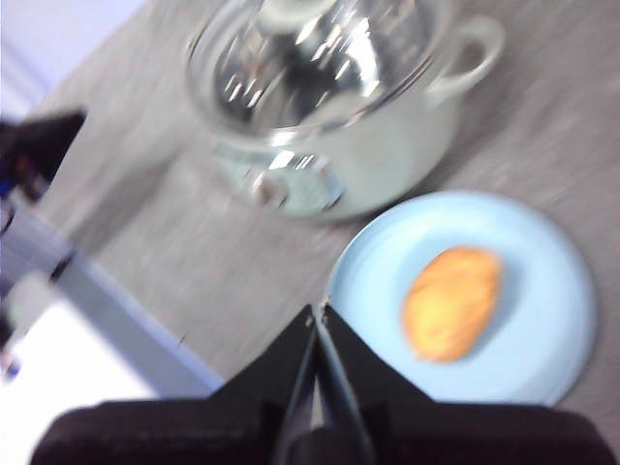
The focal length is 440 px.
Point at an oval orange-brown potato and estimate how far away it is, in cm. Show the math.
Location: (450, 299)
Edge pixels: (424, 358), (475, 248)
Span in the image = sqrt((475 - 424)^2 + (358 - 248)^2) = 121 px
True span ≈ 9.0 cm
Distance = focal length * true span / span in the image = 440 * 9.0 / 121 = 32.7 cm
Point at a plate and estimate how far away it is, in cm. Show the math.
Location: (528, 357)
Edge pixels: (376, 219), (576, 377)
Span in the image = sqrt((576 - 376)^2 + (377 - 219)^2) = 255 px
True span ≈ 19.6 cm
Distance = focal length * true span / span in the image = 440 * 19.6 / 255 = 33.8 cm
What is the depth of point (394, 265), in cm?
39.9
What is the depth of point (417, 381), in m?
0.34
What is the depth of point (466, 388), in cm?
33.1
